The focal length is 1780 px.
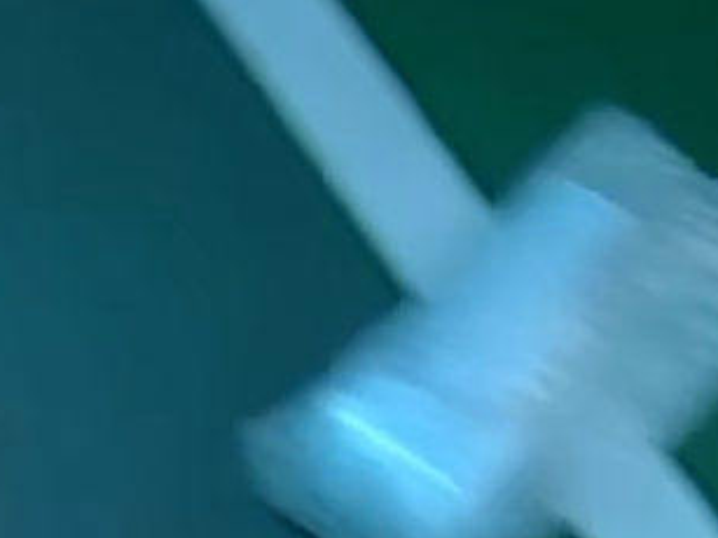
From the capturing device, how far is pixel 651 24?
4.642 ft

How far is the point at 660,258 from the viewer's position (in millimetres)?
619

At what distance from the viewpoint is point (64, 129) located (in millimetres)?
829

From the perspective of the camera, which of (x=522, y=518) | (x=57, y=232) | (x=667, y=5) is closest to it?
(x=522, y=518)

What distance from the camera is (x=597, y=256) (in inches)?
24.68

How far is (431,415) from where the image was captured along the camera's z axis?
57.9 centimetres

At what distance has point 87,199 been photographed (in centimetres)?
83.4

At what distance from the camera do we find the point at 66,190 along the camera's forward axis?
83.5 cm

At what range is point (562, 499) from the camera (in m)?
0.586

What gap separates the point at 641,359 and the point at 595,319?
0.069 ft

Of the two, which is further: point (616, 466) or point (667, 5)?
point (667, 5)

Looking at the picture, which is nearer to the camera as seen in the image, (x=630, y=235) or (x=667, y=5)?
(x=630, y=235)

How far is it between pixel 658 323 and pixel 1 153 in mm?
366

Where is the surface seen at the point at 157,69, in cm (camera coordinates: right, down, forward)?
(-8.9, -8.8, 78.8)

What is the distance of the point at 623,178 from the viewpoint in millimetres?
644

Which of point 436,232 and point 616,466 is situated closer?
point 616,466

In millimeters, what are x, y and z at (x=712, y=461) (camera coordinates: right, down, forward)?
(118, 65, 596)

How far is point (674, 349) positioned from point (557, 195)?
0.079m

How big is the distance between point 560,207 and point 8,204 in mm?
313

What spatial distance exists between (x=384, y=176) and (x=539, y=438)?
143 mm

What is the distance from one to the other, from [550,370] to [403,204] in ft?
0.358

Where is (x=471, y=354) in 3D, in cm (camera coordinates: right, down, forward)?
(3.8, 2.9, 59.8)

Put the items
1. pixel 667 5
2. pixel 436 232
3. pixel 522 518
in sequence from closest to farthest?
pixel 522 518
pixel 436 232
pixel 667 5
